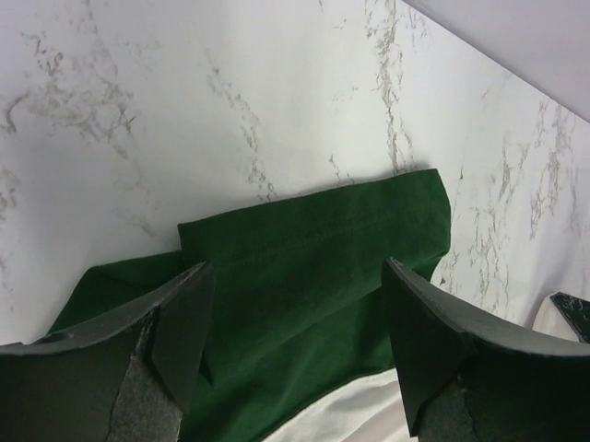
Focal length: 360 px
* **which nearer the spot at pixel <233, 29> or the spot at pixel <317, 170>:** spot at pixel <233, 29>
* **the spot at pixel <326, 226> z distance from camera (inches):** 7.7
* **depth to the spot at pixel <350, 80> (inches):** 7.8
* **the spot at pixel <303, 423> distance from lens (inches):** 8.6
